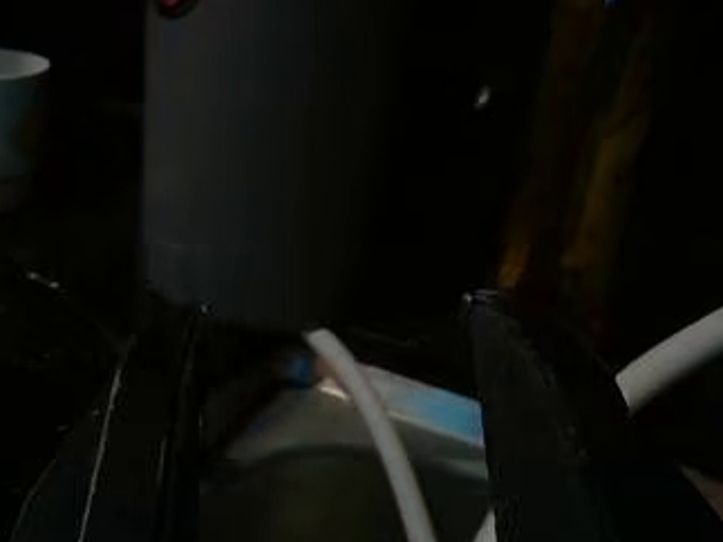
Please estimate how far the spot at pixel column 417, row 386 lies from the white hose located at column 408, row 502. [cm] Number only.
5.2
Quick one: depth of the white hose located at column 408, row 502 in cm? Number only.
38.7
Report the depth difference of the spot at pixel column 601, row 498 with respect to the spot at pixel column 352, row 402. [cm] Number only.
-33.3
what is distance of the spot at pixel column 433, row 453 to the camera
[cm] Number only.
40.2
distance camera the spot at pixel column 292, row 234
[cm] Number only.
39.5
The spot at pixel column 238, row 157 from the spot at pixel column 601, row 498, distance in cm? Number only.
31.6
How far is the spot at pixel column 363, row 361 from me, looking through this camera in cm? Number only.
42.4
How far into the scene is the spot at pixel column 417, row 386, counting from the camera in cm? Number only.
41.5
